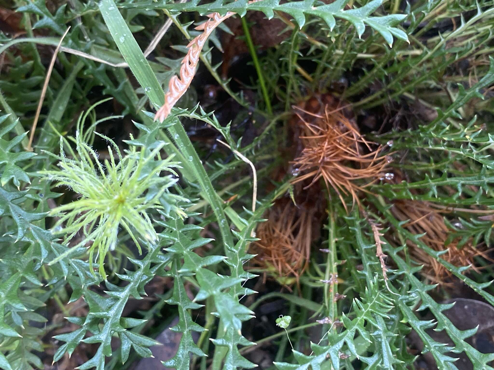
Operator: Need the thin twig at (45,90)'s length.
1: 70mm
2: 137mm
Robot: 1
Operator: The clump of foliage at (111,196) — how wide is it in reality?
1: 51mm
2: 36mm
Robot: 1
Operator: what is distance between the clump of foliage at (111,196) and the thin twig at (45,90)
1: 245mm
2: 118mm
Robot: 2
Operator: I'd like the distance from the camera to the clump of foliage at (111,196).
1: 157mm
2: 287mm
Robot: 1
